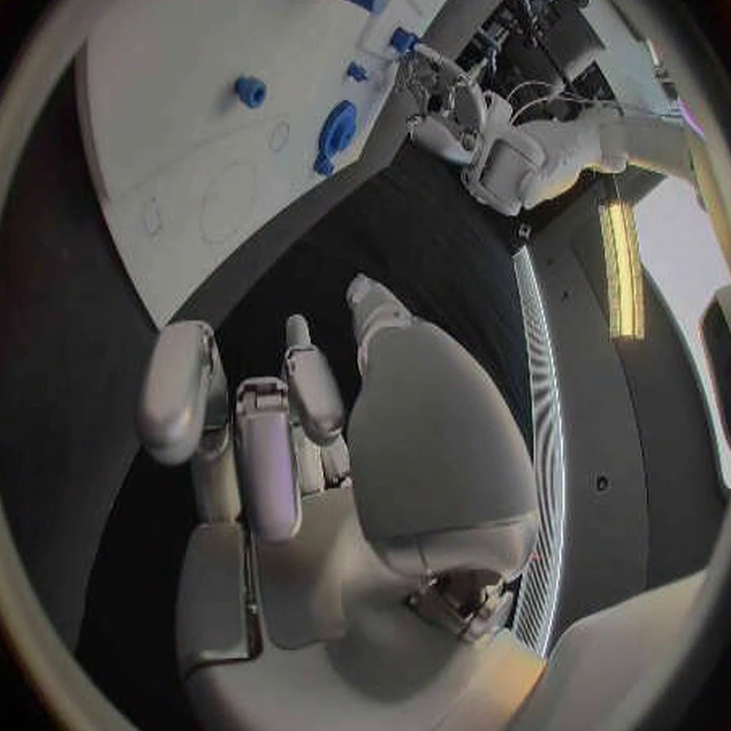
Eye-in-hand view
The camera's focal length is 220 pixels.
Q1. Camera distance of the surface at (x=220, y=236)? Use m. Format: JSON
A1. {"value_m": 0.152}

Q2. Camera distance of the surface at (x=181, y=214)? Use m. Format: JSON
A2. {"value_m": 0.097}

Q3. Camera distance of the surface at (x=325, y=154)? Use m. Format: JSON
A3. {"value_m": 0.206}

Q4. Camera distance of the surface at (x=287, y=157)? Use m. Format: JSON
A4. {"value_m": 0.165}

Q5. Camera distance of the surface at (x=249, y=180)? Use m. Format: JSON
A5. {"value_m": 0.141}

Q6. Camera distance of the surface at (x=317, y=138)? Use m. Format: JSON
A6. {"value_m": 0.185}

